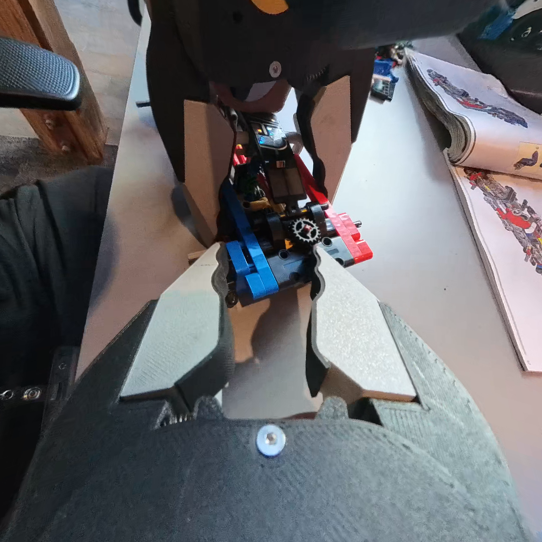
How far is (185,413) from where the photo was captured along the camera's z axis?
0.214 feet

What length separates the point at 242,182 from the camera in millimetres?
173

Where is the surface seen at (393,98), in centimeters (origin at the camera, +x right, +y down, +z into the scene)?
(17.6, -24.8, 35.3)

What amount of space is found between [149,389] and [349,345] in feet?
0.188

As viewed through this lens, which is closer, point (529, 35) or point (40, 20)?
point (529, 35)

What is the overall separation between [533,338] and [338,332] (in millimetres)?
265

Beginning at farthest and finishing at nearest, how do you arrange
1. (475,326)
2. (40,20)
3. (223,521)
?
(40,20)
(475,326)
(223,521)

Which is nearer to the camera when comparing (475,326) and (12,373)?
(12,373)

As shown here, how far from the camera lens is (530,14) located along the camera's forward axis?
415mm

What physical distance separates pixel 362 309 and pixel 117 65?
5.854 feet

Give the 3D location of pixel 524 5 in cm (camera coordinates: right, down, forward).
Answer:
(43.2, -45.1, 42.0)

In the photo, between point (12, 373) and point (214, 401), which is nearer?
point (214, 401)

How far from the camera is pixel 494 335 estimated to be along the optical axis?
0.220 m

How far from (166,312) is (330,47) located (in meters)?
0.134

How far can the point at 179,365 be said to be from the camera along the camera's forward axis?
6.8 centimetres

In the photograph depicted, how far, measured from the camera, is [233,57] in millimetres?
100

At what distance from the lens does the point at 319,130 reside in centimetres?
14.1

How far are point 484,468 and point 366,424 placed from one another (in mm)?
24

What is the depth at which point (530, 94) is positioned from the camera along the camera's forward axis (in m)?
0.428

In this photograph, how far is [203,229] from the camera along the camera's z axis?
170 mm

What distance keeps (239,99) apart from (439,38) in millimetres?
634

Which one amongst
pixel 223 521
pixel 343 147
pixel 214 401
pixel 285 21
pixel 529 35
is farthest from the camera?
pixel 529 35

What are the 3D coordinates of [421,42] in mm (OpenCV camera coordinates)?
(282, -427, 459)
